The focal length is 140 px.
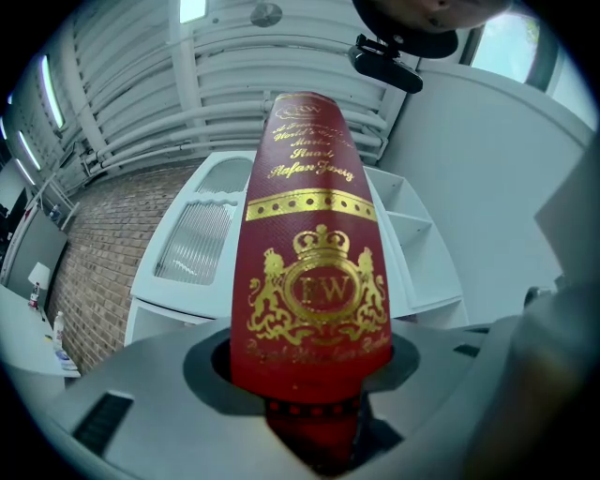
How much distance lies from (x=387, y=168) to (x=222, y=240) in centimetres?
152.2

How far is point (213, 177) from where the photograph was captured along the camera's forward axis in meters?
0.446

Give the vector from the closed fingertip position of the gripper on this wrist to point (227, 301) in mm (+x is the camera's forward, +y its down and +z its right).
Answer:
(131, 63, -147)

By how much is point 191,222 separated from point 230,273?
206 mm

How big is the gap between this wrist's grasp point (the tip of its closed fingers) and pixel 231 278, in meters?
0.214

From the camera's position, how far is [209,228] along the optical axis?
0.332m

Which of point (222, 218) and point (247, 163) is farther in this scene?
point (247, 163)

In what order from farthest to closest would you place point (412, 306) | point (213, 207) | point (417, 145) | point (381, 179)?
point (417, 145) > point (381, 179) > point (213, 207) > point (412, 306)

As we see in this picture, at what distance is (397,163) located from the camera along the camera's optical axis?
102.8 centimetres

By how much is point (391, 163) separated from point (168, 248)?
1.642 m

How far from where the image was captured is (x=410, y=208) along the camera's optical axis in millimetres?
581

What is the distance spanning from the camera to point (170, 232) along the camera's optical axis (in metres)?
0.306

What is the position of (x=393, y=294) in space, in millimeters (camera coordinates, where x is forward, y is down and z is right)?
(332, 149, 254)

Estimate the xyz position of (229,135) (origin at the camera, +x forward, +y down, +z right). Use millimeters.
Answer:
(1035, -958, -646)

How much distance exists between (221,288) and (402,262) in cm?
44.8

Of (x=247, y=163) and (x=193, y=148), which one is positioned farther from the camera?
(x=193, y=148)

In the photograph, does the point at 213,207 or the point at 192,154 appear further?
the point at 192,154

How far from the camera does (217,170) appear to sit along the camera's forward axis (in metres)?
0.473

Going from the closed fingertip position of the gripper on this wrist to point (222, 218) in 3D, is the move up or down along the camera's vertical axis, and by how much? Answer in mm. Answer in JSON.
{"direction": "up", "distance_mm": 111}

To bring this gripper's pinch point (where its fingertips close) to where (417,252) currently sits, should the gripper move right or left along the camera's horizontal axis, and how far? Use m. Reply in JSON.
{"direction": "right", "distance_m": 0.518}

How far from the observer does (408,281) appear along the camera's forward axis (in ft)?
1.012

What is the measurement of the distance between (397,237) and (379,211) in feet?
0.689

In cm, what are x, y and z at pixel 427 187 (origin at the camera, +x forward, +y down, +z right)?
(76.6, -37.1, 89.3)

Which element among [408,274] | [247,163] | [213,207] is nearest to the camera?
[408,274]

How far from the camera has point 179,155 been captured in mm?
1055

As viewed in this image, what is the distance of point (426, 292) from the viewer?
1.494ft

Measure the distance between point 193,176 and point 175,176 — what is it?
89.5 centimetres
